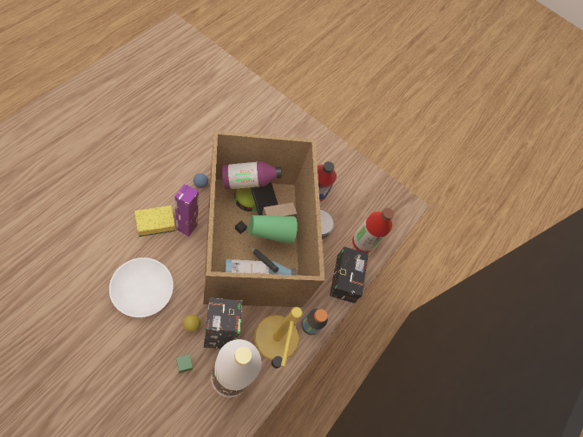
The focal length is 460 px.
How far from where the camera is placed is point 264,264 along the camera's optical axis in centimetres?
117.8

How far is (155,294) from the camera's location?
1.145 metres

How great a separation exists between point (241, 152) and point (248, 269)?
0.308 m

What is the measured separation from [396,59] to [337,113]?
1.872ft

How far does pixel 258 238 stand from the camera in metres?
1.271

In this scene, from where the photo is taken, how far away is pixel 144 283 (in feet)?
3.776

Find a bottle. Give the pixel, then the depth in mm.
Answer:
[314, 322], 1111 mm

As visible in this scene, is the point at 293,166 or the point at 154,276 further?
the point at 293,166

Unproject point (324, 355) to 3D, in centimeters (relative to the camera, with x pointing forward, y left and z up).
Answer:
(182.2, -13.1, -53.9)

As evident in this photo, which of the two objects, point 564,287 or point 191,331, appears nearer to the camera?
point 564,287

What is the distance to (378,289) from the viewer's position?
199.4 cm

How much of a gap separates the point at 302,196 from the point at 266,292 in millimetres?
303

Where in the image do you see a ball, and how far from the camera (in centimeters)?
(200, 180), 127.3 centimeters

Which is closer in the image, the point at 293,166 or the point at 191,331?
the point at 191,331

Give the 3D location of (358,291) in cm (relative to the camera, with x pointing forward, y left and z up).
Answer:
(119.0, -17.2, -18.8)

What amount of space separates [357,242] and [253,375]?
54.2 centimetres

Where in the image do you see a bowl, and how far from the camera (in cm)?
(140, 287), 114.5 cm

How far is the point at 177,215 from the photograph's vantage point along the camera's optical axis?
1.155 meters

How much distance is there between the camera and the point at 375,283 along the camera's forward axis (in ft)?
6.573

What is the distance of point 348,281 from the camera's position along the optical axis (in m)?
1.197
